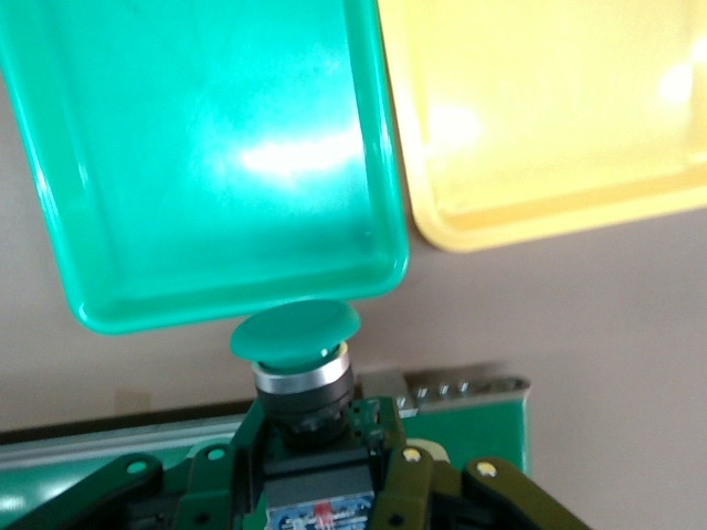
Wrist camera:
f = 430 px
Distance of the shallow green plastic tray at column 221, row 166 from the lens? (in inches) Reply in plain English. -> The depth is 12.6 inches.
How far away does the yellow tray at column 551, row 122 sit from the point where this was shot? (in inches) Reply in plain English. -> About 12.6 inches from the camera.
Tell me which of the spot at column 1, row 201 and the small green-capped push-button at column 297, row 334 is more distant from the lens. Reply in plain English. -> The more distant is the spot at column 1, row 201.
What's the distance to the spot at column 658, row 273 from the camera position? (in inches) Reply in plain English. -> Looks like 13.7 inches.
how far away is the spot at column 132, row 65 from the camera in this shot
(in inches) Reply in plain English. -> Estimated at 12.0 inches.
Next: the spot at column 148, row 19 or the spot at column 663, row 465, which is closer to the camera? Reply in plain English. -> The spot at column 148, row 19, it seems.
